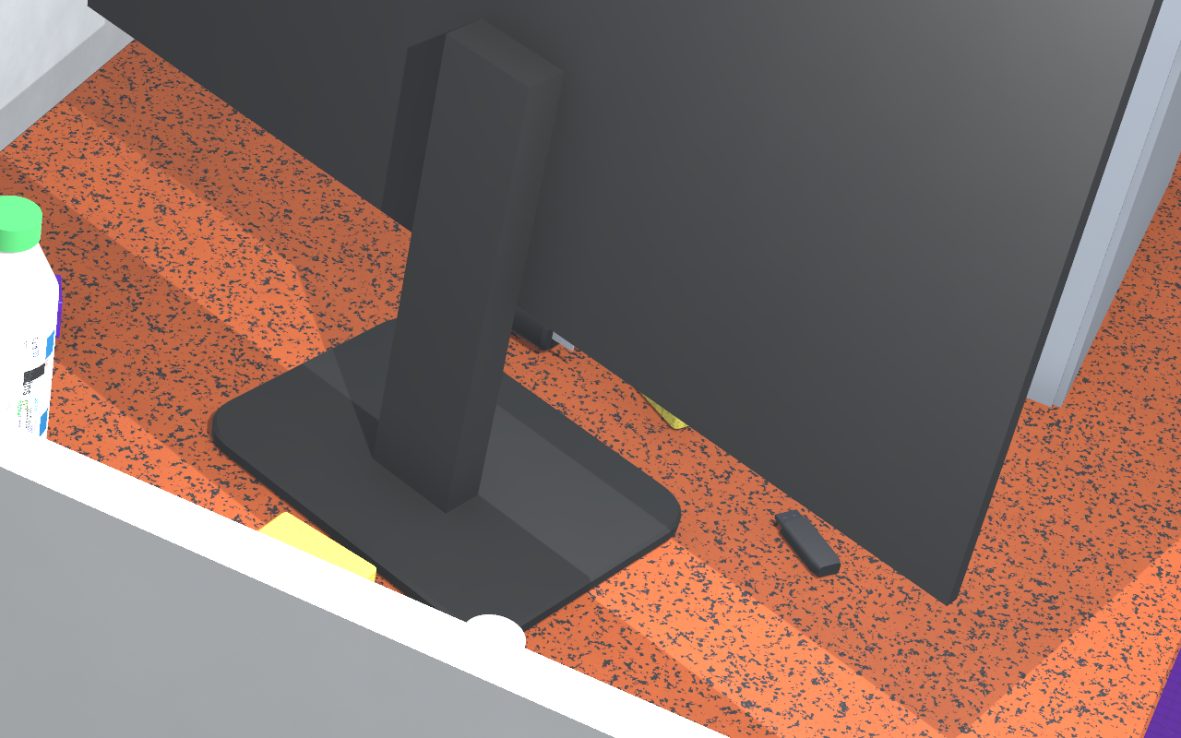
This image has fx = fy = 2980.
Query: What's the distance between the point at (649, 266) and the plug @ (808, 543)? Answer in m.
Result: Close to 0.24m.
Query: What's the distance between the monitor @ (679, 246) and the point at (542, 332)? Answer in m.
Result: Close to 0.29m.
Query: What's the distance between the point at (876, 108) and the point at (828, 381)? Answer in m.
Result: Close to 0.15m.
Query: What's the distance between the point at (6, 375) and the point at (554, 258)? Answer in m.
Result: Close to 0.28m.
